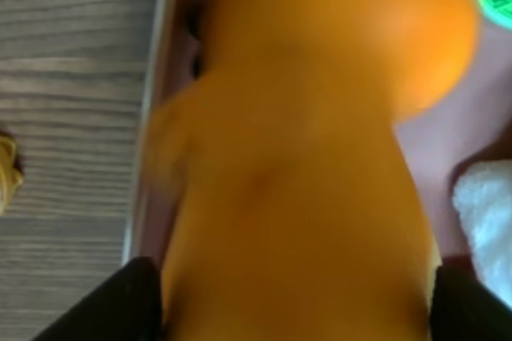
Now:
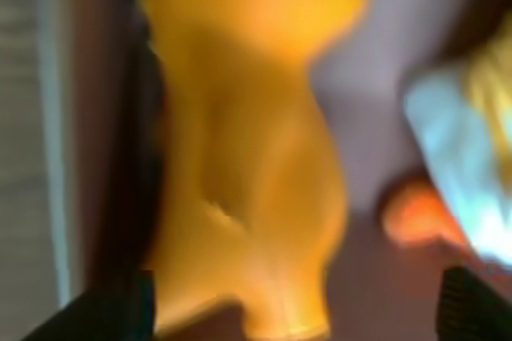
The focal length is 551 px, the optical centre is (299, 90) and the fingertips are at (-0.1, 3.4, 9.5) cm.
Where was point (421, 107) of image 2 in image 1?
[473, 200]
